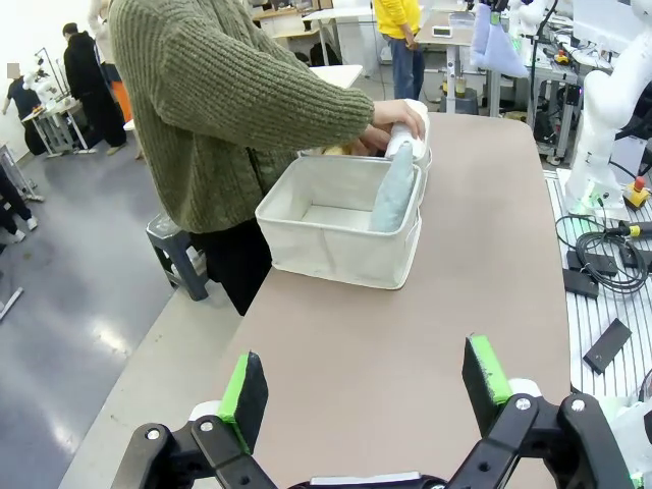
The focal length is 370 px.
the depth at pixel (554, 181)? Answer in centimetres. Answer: I'd estimate 104.9 cm.
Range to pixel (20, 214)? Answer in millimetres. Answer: Roughly 2715 mm from the viewpoint.
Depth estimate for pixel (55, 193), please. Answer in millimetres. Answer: It's roughly 3281 mm from the lens.
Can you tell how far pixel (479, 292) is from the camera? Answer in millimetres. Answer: That's 641 mm.
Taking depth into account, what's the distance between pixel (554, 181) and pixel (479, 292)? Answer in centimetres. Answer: About 70.0 cm apart.
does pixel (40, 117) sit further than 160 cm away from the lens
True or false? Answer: true
